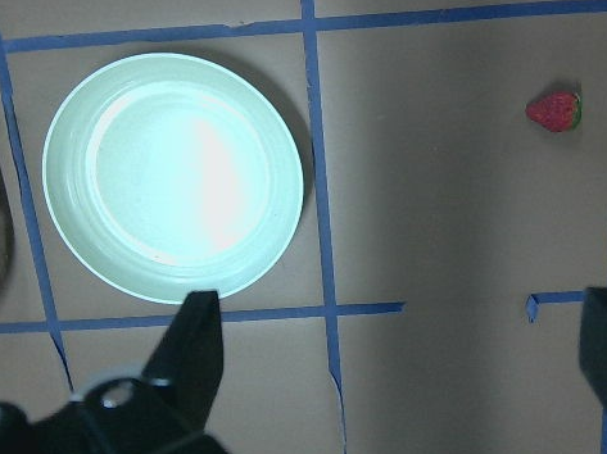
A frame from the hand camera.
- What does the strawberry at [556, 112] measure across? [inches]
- 1.5 in
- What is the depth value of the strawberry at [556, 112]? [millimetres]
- 436 mm
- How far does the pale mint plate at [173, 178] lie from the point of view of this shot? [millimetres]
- 471 mm
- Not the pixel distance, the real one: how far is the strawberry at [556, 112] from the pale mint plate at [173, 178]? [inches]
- 11.6 in
